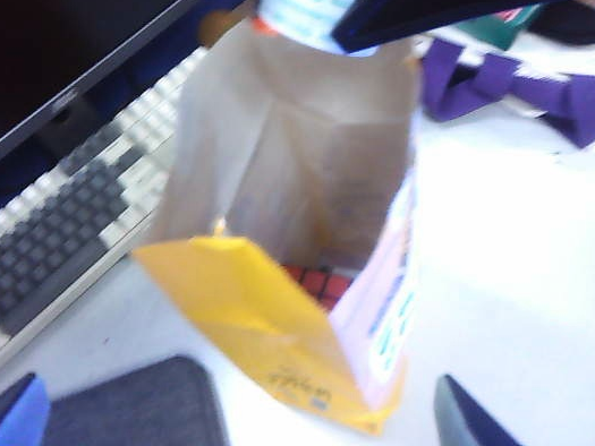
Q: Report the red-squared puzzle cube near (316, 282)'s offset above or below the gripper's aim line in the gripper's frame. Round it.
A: Down 20 centimetres
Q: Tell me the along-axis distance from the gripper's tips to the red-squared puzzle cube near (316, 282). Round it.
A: ~26 centimetres
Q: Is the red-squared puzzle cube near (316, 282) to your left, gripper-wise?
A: No
